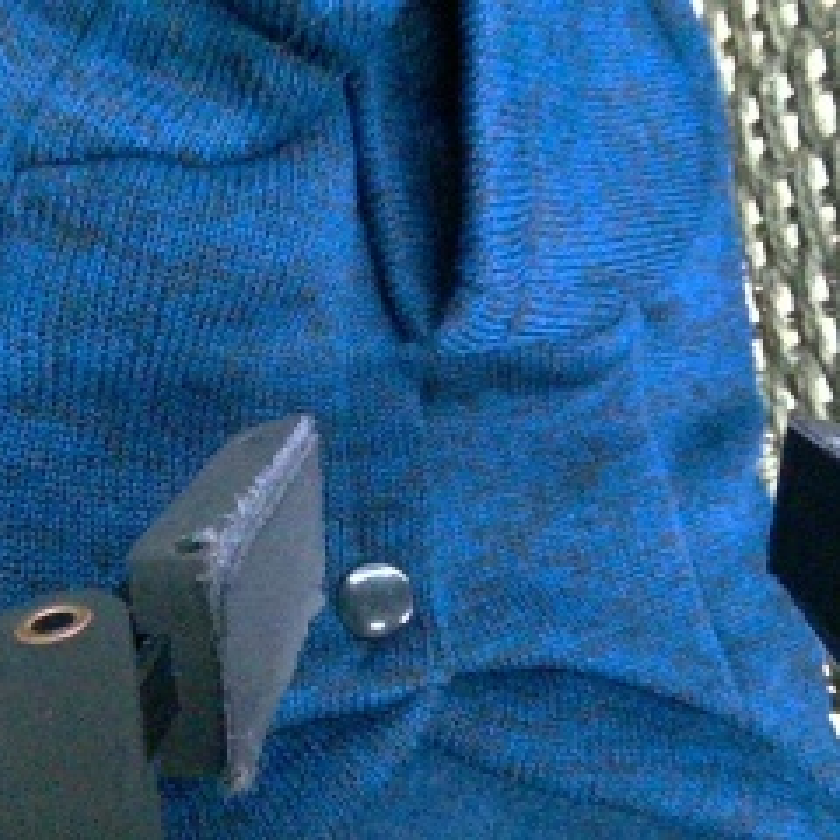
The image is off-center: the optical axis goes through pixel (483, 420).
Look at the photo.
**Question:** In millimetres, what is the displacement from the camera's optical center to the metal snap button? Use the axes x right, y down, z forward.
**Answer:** [-18, 29, 125]

